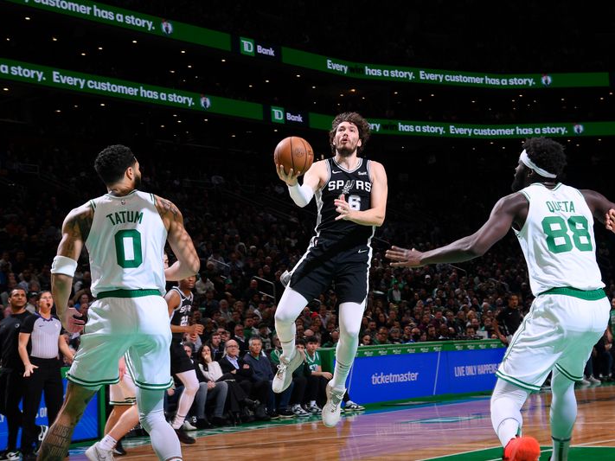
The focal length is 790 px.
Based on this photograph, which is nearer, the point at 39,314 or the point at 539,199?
the point at 539,199

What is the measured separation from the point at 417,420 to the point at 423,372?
4.74 meters

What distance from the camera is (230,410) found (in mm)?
13441

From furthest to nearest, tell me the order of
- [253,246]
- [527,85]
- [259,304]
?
[527,85], [253,246], [259,304]

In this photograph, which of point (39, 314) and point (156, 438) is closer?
point (156, 438)

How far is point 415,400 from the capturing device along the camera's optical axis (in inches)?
682

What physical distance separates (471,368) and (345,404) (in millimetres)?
4702

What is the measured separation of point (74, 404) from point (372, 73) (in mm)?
30185

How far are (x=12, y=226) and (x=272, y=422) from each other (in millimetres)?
9102

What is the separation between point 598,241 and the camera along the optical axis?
34.9 metres

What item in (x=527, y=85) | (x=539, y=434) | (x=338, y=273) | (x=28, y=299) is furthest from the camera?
(x=527, y=85)

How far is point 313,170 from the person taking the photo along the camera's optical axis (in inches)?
289

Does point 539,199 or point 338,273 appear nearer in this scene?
point 539,199

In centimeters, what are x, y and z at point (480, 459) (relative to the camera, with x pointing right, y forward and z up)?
(176, 802, -233)

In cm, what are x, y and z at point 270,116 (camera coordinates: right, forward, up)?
(-146, 3110, 449)

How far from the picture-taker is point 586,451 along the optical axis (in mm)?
8281

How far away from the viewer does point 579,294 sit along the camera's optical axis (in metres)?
5.09

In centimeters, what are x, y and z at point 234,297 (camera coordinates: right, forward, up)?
(-178, 1934, -165)

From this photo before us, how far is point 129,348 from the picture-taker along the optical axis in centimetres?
535

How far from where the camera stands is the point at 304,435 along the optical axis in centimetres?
1128

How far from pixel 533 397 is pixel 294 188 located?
11.3m

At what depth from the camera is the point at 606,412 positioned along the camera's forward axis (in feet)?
41.4

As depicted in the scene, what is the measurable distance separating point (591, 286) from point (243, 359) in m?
9.42
